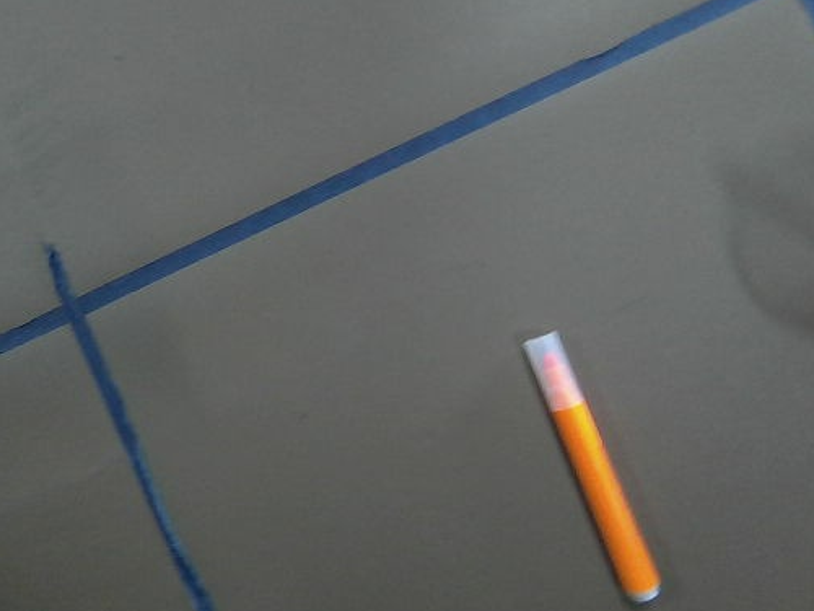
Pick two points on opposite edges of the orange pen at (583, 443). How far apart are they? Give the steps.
Physical size ≈ 13.4 cm
Edges: (539, 337), (648, 600)
Apparent size = √((648 - 539)² + (600 - 337)²) = 285 px
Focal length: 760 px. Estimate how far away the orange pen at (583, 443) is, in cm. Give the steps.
Depth = focal length × physical size / apparent size = 760 × 13.4 / 285 = 35.7 cm
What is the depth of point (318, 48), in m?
0.389
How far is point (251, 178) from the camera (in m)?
0.390
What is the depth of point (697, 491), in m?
0.363
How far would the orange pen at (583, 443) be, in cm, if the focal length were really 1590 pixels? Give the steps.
Depth = focal length × physical size / apparent size = 1590 × 13.4 / 285 = 74.8 cm
